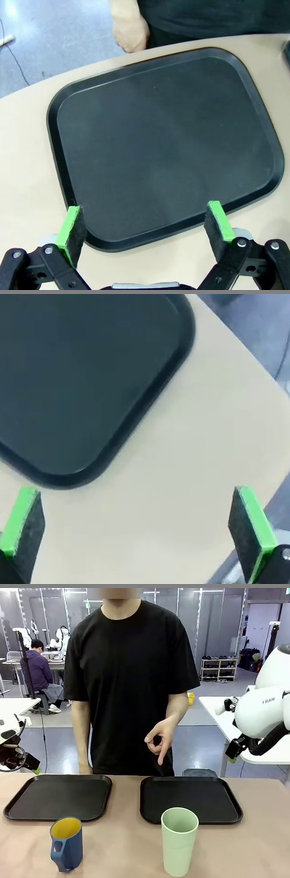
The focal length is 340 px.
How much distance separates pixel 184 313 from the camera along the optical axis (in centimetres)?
36.5

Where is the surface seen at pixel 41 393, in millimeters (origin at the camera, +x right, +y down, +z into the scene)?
(-108, -47, 340)

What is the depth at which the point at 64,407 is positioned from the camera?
349 millimetres

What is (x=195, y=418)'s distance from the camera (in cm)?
40.0

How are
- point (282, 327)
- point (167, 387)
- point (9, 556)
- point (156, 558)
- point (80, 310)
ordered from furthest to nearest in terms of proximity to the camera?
point (282, 327) > point (156, 558) > point (167, 387) > point (80, 310) > point (9, 556)

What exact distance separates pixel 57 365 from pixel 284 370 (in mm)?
1340

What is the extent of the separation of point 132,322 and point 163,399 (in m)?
0.095

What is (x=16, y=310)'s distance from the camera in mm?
317

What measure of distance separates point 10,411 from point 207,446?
0.770ft

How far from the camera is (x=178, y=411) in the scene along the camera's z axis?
0.392 m

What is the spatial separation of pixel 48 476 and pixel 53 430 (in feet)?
0.166

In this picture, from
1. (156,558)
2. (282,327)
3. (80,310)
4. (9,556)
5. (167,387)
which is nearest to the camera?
(9,556)

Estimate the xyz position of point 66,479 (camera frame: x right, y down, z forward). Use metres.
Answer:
(-0.086, 0.045, 0.356)

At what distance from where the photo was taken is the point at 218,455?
41.7 centimetres

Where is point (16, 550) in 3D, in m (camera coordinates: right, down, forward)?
(-0.041, 0.036, 0.099)

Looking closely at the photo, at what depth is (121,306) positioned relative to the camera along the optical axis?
1.144 feet

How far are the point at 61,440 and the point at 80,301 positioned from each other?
0.495ft

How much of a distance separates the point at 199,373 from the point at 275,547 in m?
0.315

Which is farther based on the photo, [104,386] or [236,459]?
[236,459]

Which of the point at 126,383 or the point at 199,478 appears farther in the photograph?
the point at 199,478

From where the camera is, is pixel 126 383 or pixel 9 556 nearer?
pixel 9 556

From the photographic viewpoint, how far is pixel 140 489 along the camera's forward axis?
394mm

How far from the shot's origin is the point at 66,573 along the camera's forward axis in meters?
0.384
